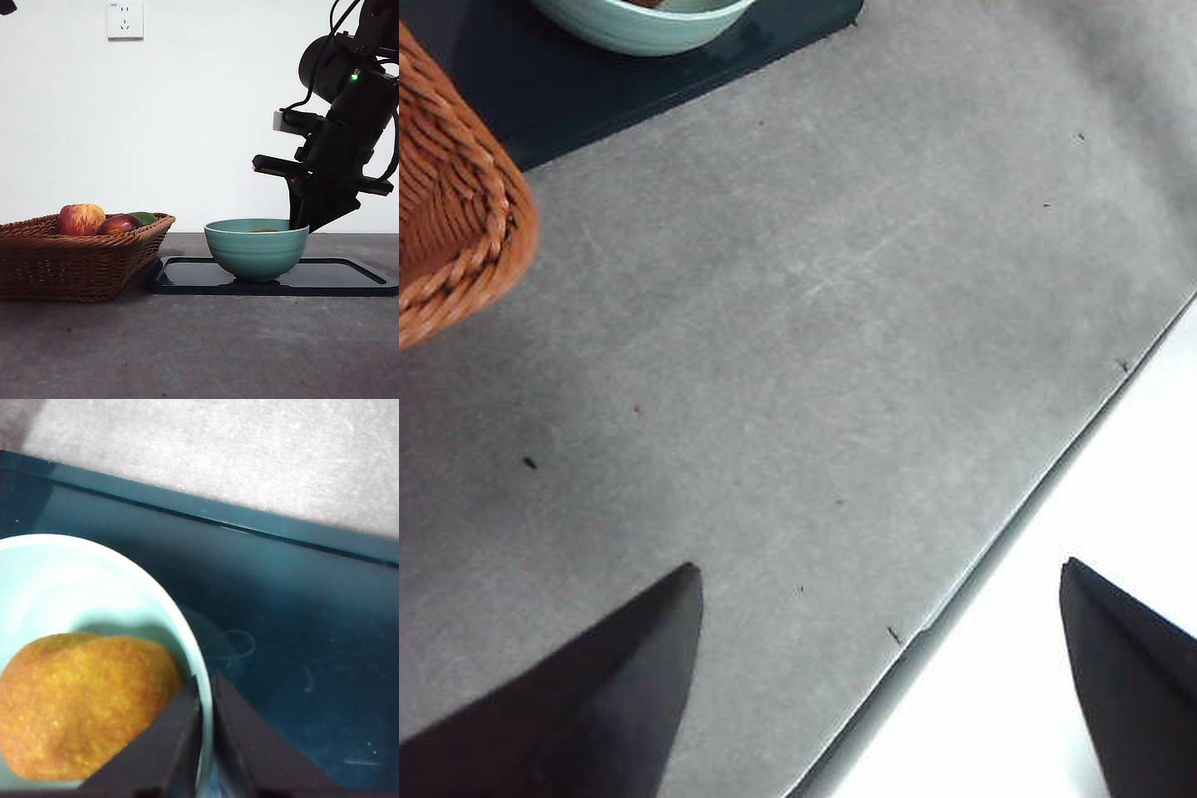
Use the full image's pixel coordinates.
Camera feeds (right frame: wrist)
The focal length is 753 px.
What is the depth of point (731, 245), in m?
0.342
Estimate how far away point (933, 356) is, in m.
0.377
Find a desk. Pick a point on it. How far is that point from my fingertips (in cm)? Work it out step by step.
Where the fingertips would meet: at (889, 581), depth ~ 12.3 cm
Desk: at (837, 333), depth ~ 35.4 cm
Ahead = object depth - fingertip depth = 35.4 - 12.3 = 23.1 cm
Right of the fingertips ~ -2.3 cm
Down from the fingertips ~ -6.1 cm
Total distance = sqrt(ahead**2 + right**2 + down**2) = sqrt(23.1**2 + (-2.3)**2 + (-6.1)**2) = 24.0 cm
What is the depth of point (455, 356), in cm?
27.2
